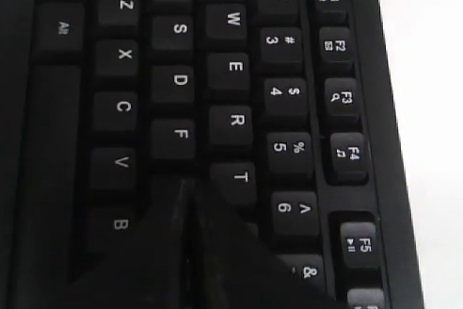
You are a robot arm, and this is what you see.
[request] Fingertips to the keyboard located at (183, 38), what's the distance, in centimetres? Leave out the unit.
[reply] 7
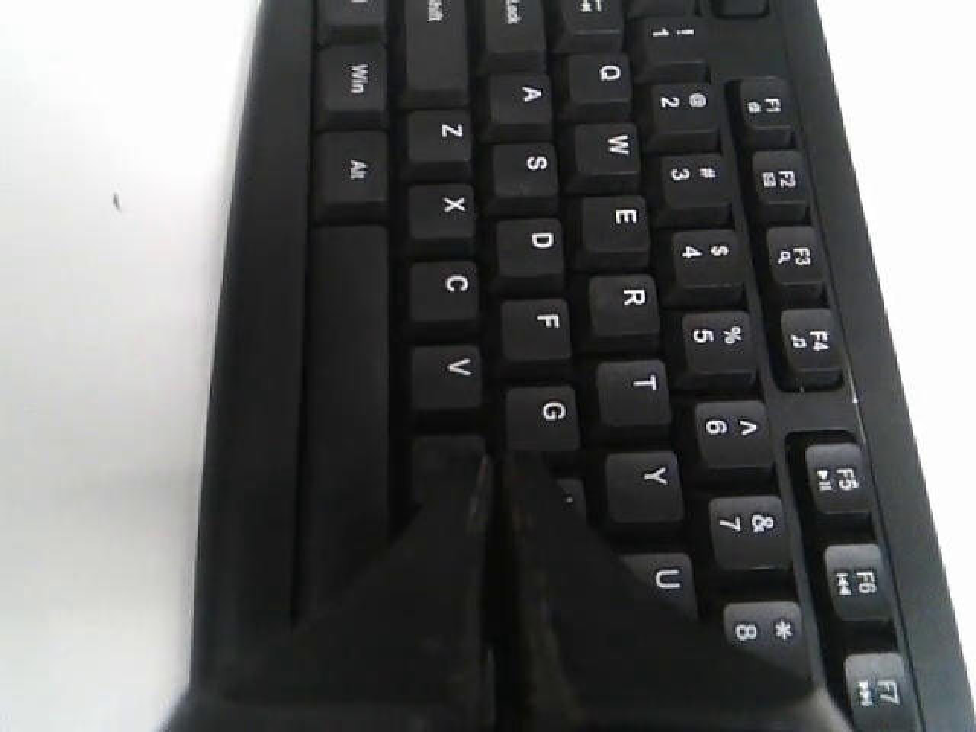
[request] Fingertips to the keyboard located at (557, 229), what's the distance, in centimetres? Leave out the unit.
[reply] 7
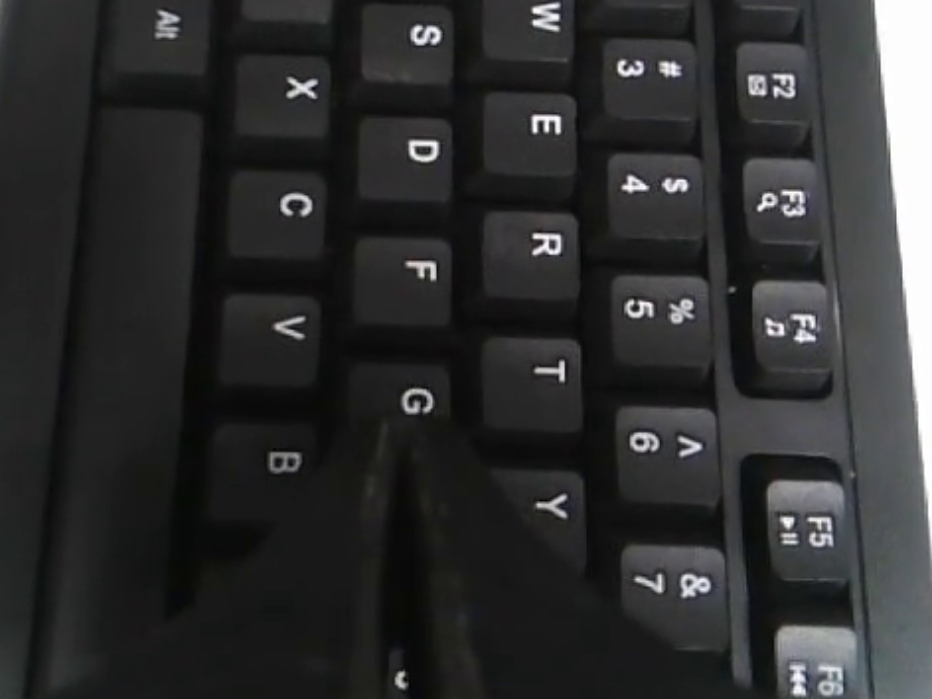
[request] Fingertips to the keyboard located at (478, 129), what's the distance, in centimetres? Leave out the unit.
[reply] 6
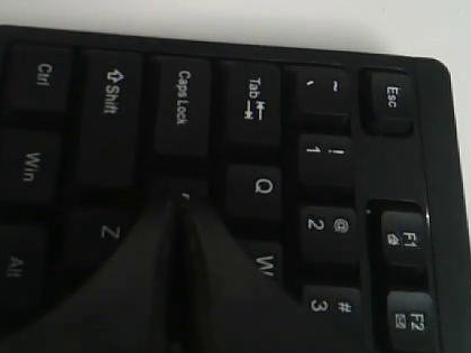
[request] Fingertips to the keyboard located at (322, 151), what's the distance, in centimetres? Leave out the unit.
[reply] 5
